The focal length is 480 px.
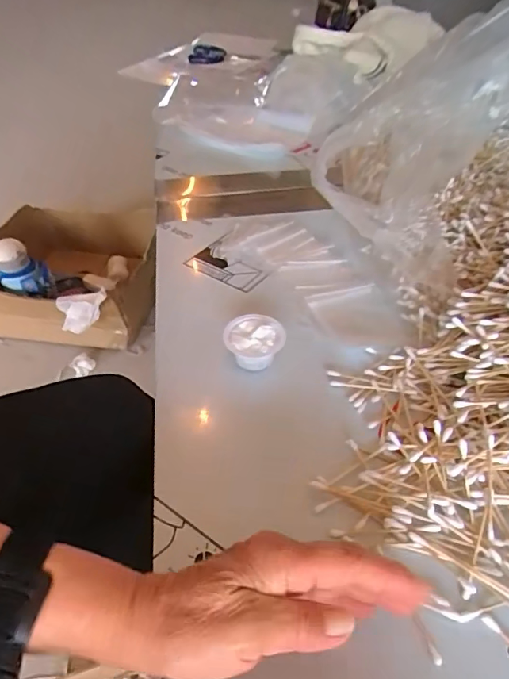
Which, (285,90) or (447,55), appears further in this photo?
(285,90)

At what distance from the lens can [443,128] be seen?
1.882ft

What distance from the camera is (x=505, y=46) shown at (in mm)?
520

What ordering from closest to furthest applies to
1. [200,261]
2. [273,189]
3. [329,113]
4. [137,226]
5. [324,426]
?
[324,426] < [200,261] < [273,189] < [329,113] < [137,226]

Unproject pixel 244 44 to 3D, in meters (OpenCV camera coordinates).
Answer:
(-0.027, -0.799, 1.304)

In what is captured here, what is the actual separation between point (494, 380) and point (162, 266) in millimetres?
357

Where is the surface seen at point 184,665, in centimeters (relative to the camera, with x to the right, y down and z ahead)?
(-3.1, 14.2, 21.0)

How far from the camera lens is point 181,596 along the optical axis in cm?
22.2

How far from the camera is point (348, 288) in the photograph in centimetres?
50.2

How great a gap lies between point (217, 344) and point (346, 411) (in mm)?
143

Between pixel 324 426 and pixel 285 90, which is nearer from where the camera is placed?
pixel 324 426

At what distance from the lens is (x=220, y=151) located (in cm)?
77.1

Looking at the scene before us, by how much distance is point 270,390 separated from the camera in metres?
0.423

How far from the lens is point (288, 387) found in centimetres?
42.2

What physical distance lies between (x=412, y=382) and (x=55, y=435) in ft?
0.977

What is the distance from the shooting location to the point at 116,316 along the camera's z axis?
1026mm

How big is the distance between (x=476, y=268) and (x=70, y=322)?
803 millimetres

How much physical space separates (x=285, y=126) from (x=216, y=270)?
0.396 meters

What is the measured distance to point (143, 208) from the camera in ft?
3.801

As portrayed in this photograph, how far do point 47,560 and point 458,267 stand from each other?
0.430 meters

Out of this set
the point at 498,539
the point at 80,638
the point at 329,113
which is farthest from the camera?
the point at 329,113

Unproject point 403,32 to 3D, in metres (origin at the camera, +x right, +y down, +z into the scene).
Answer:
(0.279, -0.577, 0.902)

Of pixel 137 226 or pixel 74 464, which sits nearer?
pixel 74 464
